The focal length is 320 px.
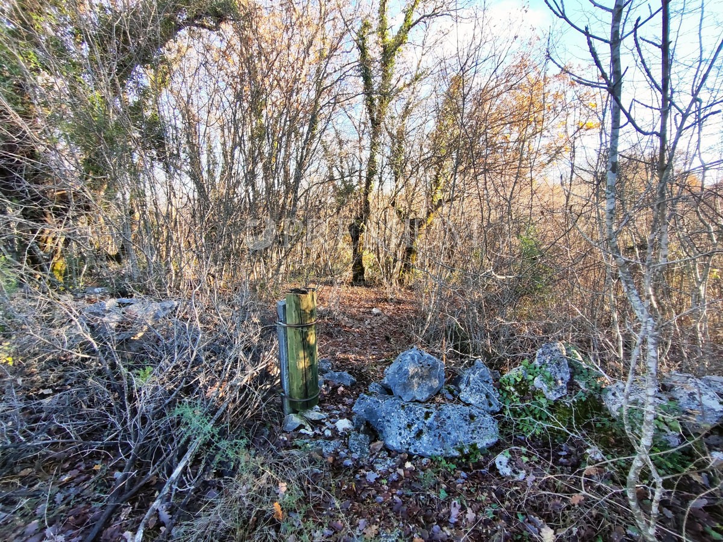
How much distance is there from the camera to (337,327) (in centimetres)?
523

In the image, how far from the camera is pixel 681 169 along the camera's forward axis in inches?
105

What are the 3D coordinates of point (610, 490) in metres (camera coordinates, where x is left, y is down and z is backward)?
(-1.61, 1.42, -2.06)

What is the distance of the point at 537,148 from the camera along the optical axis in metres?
4.01

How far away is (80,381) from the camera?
297 centimetres

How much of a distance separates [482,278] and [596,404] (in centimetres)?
174

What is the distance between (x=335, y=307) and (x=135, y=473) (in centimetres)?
363

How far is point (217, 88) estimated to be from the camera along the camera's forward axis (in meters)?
4.45

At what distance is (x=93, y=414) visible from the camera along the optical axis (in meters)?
2.63

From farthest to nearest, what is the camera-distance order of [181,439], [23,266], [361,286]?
[361,286], [23,266], [181,439]

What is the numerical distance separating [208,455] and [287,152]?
157 inches

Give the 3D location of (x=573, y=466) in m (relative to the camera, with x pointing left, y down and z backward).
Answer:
(-1.59, 1.46, -2.40)

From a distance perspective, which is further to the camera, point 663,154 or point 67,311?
point 67,311

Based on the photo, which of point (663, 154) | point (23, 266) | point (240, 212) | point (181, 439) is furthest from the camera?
point (240, 212)

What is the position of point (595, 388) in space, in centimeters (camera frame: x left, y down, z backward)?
(-198, 100, -271)

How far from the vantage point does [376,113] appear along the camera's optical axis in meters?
6.76

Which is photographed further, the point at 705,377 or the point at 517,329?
the point at 517,329

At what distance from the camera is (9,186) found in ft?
14.4

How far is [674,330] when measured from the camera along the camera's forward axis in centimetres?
307

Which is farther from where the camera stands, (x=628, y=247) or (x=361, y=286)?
(x=361, y=286)

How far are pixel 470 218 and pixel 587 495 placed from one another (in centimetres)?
322

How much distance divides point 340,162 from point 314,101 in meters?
1.97

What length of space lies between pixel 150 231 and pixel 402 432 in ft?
14.1
